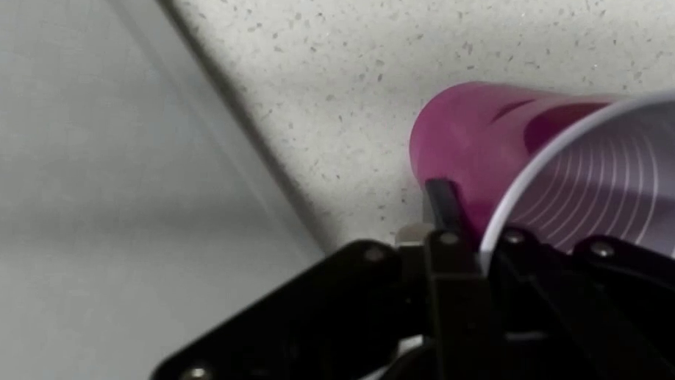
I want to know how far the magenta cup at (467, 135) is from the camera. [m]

0.18

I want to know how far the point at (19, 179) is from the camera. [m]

0.24

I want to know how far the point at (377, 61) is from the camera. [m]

0.24

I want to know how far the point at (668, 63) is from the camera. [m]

0.25

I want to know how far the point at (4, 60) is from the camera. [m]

0.22

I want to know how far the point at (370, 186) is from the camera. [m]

0.26

